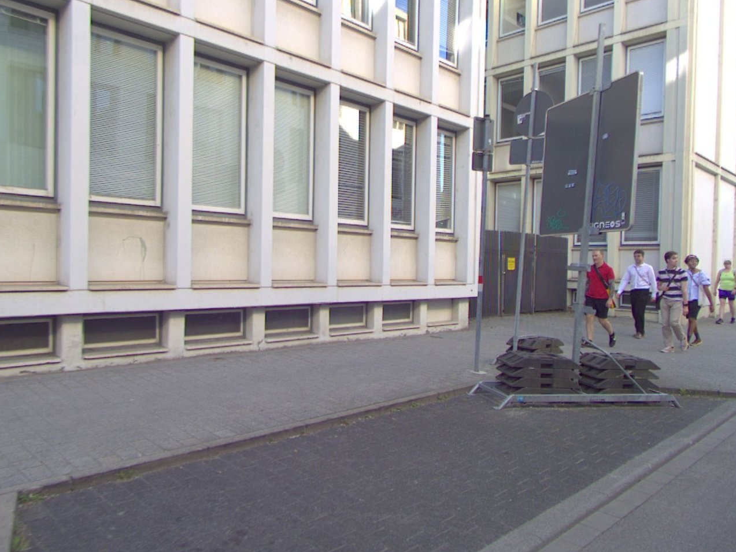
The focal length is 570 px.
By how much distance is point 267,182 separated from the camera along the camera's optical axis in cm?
781

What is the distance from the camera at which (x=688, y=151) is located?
1562 centimetres

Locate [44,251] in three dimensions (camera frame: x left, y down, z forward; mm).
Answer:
(3493, -253, 5854)

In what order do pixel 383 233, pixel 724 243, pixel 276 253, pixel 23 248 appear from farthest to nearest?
pixel 724 243, pixel 383 233, pixel 276 253, pixel 23 248

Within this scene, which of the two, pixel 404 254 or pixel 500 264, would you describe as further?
pixel 500 264

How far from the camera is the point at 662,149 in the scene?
1598 cm

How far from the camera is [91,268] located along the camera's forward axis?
20.5 ft

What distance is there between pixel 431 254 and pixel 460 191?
174 cm

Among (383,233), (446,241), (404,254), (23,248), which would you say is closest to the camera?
(23,248)

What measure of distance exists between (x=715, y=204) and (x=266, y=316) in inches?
592

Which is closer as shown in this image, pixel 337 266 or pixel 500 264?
pixel 337 266

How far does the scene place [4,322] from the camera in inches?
221

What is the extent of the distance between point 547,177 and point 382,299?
345 centimetres

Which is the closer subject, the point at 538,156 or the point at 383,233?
the point at 538,156

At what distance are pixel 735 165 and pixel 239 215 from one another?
58.2 feet

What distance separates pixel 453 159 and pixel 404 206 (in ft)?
5.98

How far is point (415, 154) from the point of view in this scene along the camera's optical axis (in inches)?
424

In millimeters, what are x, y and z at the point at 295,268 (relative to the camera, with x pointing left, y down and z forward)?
(1103, -109, 8576)

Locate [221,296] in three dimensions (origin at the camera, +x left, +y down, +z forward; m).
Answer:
(1.91, 0.25, 7.30)

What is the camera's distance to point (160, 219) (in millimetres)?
6864

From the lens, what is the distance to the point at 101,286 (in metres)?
6.09

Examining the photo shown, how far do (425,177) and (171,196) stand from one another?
207 inches

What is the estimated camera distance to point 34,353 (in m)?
5.81
